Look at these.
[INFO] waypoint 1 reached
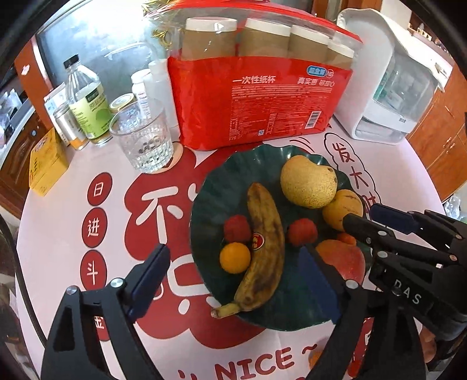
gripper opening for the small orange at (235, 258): 0.030 metres
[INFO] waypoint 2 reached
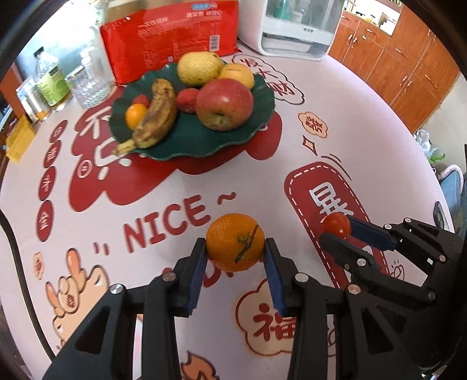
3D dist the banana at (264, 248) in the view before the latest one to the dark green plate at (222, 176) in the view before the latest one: 0.106 metres
